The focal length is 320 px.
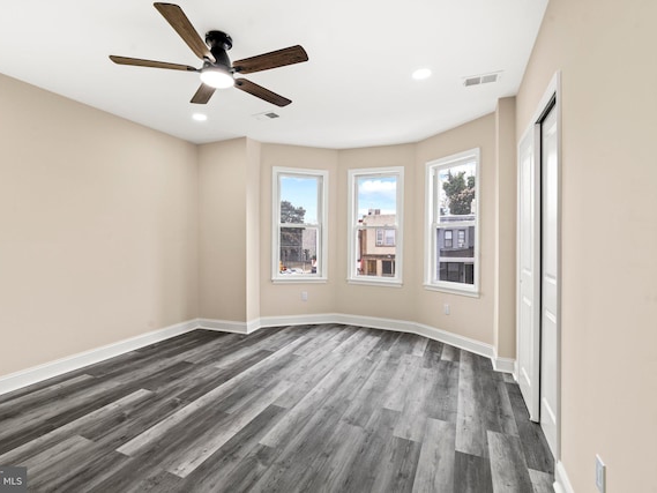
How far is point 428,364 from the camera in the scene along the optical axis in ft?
11.5

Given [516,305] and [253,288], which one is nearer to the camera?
[516,305]

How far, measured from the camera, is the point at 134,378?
10.00 ft

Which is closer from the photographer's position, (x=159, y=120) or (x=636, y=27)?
(x=636, y=27)

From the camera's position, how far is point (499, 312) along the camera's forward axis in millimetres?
3302

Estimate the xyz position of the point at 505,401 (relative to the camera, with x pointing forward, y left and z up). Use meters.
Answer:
(2.72, -1.45, -1.28)

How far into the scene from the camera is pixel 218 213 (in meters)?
4.69

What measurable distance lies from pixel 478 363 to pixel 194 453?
2913 mm

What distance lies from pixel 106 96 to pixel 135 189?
1106 millimetres

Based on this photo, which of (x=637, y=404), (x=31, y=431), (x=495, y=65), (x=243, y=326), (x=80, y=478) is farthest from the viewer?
(x=243, y=326)

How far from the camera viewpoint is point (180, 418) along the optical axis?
236cm

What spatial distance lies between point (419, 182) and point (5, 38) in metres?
4.38

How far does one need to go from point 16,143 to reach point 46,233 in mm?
833

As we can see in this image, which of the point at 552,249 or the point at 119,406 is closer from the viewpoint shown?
the point at 552,249

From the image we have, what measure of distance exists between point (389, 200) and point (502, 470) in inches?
143

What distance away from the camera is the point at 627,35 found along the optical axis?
112cm

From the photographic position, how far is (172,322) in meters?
4.43

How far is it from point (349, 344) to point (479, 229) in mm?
2127

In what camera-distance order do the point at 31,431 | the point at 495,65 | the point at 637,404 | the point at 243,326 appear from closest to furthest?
the point at 637,404, the point at 31,431, the point at 495,65, the point at 243,326

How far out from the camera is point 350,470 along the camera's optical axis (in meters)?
1.87

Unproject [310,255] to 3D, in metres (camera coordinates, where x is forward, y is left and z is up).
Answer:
(5.14, 0.31, -0.15)

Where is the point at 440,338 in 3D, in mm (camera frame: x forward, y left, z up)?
(4340, -1472, -1226)

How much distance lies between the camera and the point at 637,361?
3.42 feet
